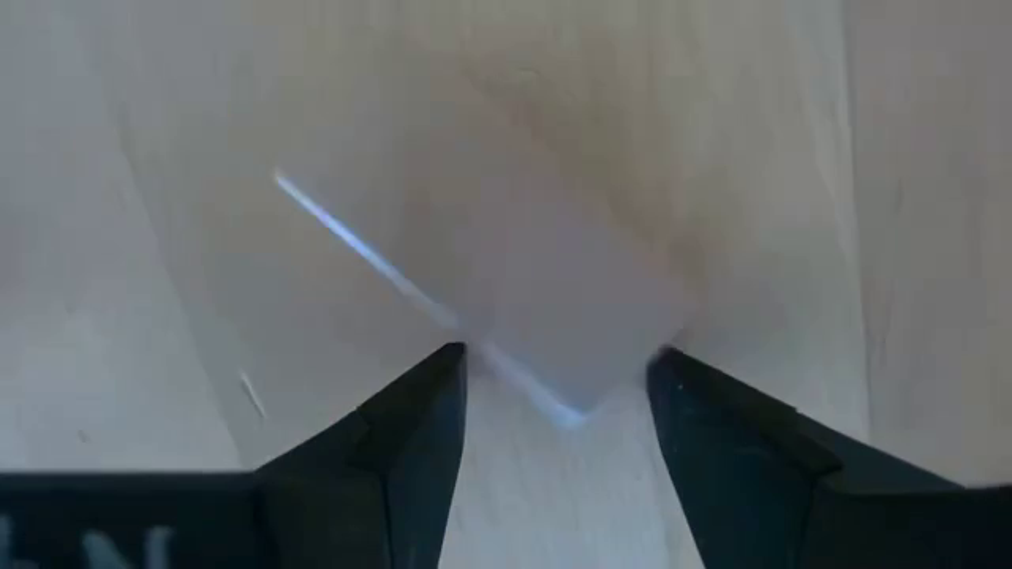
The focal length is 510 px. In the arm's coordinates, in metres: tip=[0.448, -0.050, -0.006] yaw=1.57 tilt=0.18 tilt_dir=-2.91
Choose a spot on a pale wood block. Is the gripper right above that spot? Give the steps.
Pale wood block: pixel (570, 308)
Where the gripper would land: (552, 368)
Error right in the picture ≈ 0.003 m
Error up in the picture ≈ 0.014 m
Picture right, in the arm's axes = (cos(yaw), sin(yaw)) = (cos(1.57), sin(1.57)) = (0.001, 1.000)
Picture up, in the arm's axes = (-sin(yaw), cos(yaw)) = (-1.000, 0.001)
Move = error right × picture right + error up × picture up = 0.003 × (0.001, 1.000) + 0.014 × (-1.000, 0.001) = (-0.014, 0.003) m
Target = tip + move = (0.448, -0.050) + (-0.014, 0.003) = (0.434, -0.047) m
Distance to move = √((-0.014)² + 0.003²) = 0.014 m
Lined up (within 0.02 m)? 0.014 < 0.02, so yes
